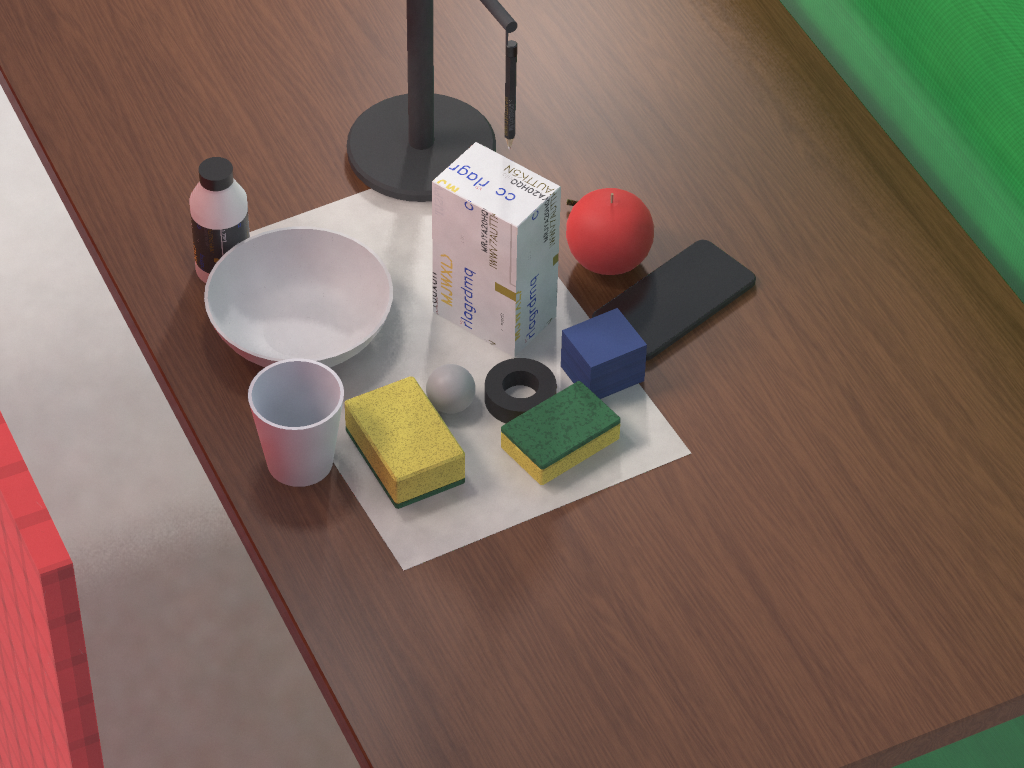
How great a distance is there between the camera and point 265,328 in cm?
263.5

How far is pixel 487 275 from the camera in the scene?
8.433 ft

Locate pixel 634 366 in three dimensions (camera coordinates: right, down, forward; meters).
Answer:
(0.106, -0.015, 2.583)

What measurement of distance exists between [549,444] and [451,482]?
89 mm

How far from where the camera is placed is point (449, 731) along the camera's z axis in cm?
235.3

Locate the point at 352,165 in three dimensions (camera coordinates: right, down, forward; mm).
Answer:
(-148, -203, 2769)

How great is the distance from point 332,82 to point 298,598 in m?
0.625

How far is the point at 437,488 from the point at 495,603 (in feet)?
0.411

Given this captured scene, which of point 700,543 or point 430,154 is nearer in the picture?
point 700,543

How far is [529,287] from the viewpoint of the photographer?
257.8cm

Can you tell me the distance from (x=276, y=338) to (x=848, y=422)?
0.506m

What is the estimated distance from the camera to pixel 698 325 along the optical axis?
2.648 m

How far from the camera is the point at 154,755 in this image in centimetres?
345.6

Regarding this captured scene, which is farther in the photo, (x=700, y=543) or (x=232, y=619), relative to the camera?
(x=232, y=619)

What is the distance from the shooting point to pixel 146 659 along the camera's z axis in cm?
354.8

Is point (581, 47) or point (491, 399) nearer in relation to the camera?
point (491, 399)

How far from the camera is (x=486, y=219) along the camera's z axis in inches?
99.26
